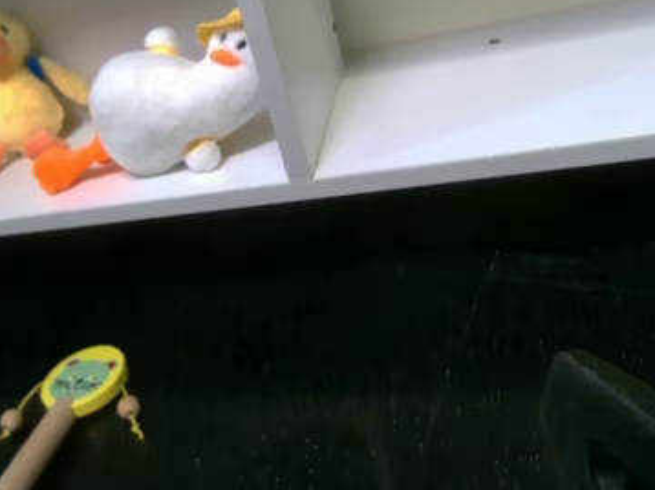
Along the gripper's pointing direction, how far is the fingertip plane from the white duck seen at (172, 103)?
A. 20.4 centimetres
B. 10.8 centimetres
A.
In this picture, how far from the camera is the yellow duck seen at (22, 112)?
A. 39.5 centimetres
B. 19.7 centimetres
A.
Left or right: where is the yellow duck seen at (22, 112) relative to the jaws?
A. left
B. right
A.
